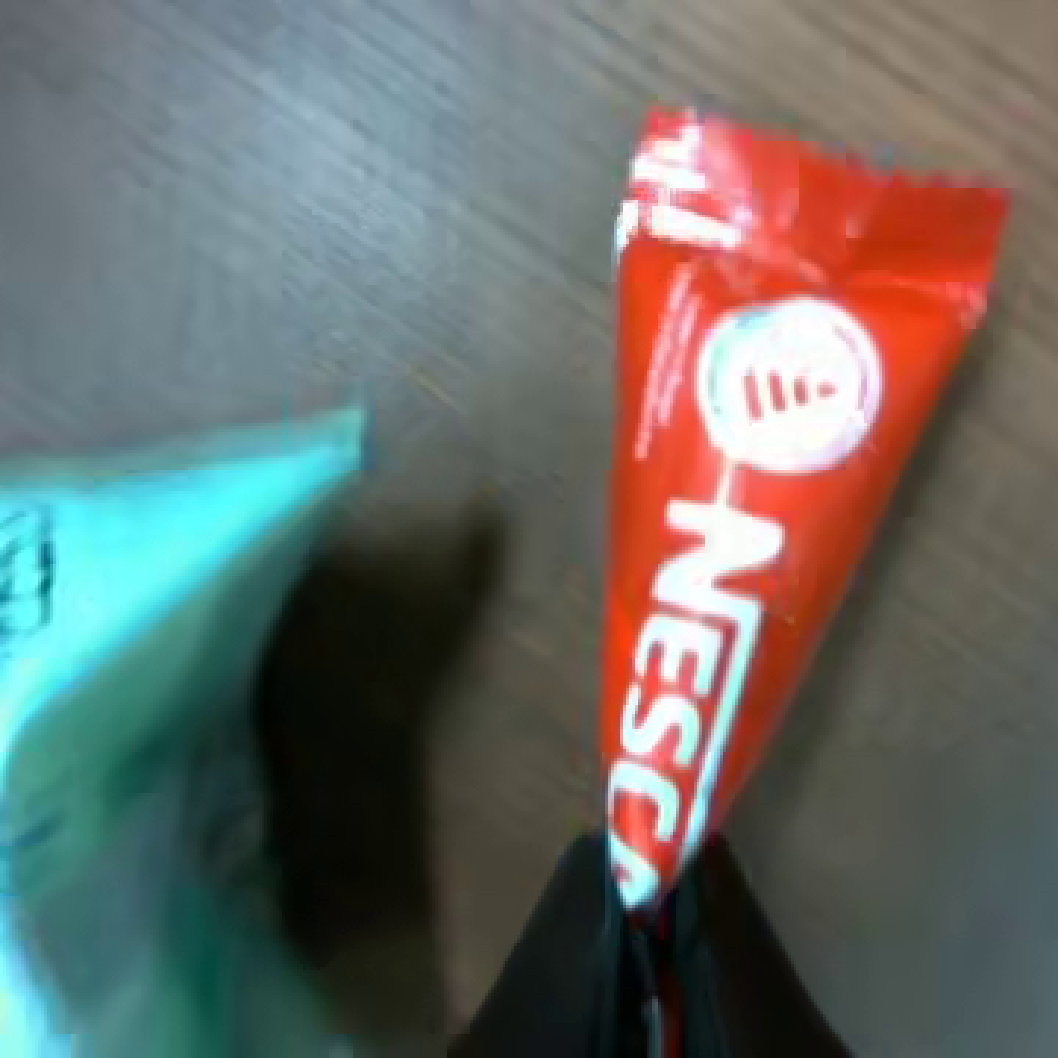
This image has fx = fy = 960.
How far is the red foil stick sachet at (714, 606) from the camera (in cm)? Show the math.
Actual span ~ 6.1 cm
Edge pixels: (637, 910), (830, 153)
Span in pixels = sqrt((830 - 637)**2 + (910 - 153)**2) = 781 px
Distance = focal length * actual span / span in pixels = 960 * 6.1 / 781 = 7.5 cm
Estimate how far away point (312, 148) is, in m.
0.095
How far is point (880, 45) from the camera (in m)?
0.094
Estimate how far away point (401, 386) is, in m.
0.096
